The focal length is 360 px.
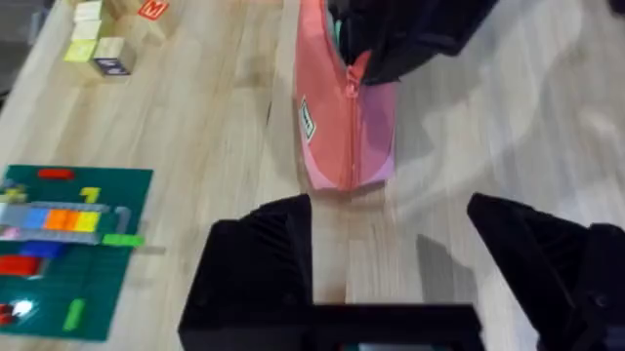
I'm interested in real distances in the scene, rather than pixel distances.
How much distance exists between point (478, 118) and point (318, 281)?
0.761 feet

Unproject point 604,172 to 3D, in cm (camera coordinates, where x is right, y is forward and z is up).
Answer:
(27.9, 33.6, 0.7)

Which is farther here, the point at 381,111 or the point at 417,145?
the point at 417,145

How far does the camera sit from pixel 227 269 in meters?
0.126

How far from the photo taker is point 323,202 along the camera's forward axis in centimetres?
34.2

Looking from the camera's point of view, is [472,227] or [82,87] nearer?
[472,227]

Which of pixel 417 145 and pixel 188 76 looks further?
pixel 188 76

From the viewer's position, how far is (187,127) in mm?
387

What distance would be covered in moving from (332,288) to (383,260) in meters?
0.051

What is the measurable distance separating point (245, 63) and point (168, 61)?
9.5 cm

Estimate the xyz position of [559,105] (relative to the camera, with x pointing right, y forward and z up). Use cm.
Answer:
(25.7, 36.7, 7.6)

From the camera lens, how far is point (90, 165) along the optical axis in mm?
377

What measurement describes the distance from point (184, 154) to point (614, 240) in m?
0.347

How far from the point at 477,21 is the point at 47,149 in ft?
1.411

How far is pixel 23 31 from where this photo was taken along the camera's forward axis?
1.530 m

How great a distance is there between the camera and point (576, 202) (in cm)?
32.7

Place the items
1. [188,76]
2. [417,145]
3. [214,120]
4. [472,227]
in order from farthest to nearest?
[188,76], [214,120], [417,145], [472,227]

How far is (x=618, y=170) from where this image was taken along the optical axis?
1.103ft

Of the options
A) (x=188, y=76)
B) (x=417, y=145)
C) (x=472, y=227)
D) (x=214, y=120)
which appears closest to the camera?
(x=472, y=227)

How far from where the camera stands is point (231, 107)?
1.290 feet

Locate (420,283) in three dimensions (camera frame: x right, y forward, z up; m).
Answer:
(0.096, 0.307, -0.090)

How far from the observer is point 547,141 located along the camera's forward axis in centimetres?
35.2

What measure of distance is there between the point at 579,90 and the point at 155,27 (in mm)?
477
